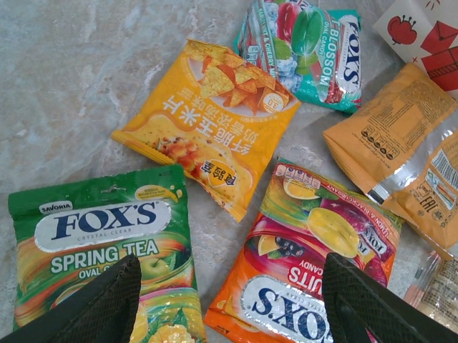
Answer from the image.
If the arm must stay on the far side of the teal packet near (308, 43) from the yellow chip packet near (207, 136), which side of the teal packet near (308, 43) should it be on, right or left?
right
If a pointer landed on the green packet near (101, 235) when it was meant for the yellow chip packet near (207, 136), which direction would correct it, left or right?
right
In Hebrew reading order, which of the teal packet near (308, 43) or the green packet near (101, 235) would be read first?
the teal packet
